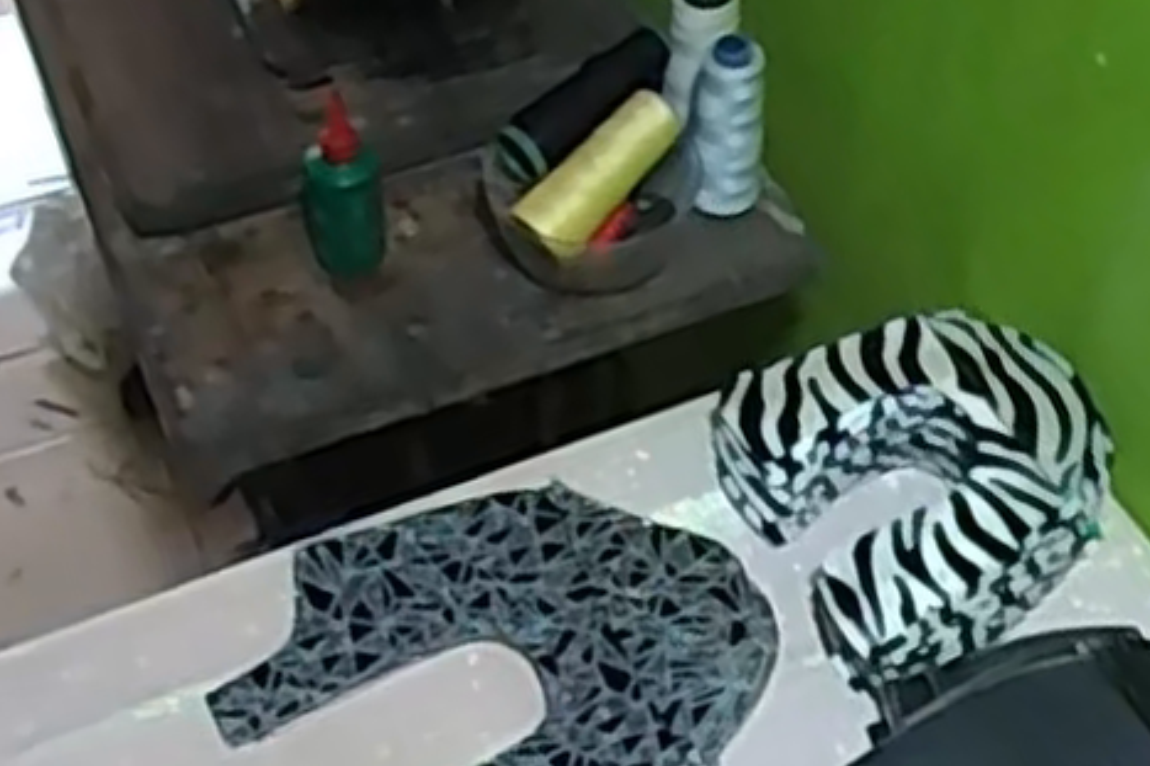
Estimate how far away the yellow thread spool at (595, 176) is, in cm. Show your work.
Edge pixels: (671, 106), (537, 241)
Actual size ~ 10.9 cm
Size in the image = sqrt((671 - 537)**2 + (241 - 106)**2) = 190 px
Focal length ~ 1650 px
Distance = focal length * actual size / size in the image = 1650 * 10.9 / 190 = 94.7 cm
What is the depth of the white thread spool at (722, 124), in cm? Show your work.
Edge pixels: (729, 33), (727, 218)
Actual size ~ 10.8 cm
Size in the image = sqrt((729 - 727)**2 + (218 - 33)**2) = 185 px
Distance = focal length * actual size / size in the image = 1650 * 10.8 / 185 = 96.3 cm
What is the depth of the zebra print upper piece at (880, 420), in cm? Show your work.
Edge pixels: (797, 354), (989, 647)
Actual size ~ 17.0 cm
Size in the image = sqrt((989 - 797)**2 + (647 - 354)**2) = 350 px
Distance = focal length * actual size / size in the image = 1650 * 17.0 / 350 = 80.1 cm
